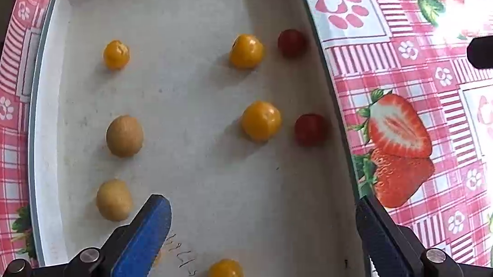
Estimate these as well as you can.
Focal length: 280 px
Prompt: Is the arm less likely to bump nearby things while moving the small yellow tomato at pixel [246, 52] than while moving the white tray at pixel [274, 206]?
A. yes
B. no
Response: A

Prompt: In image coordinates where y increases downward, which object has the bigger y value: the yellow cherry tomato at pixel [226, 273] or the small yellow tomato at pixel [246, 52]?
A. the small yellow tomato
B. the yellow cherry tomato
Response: B

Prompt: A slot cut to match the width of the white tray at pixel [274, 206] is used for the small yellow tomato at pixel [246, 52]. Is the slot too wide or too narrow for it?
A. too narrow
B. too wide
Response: B

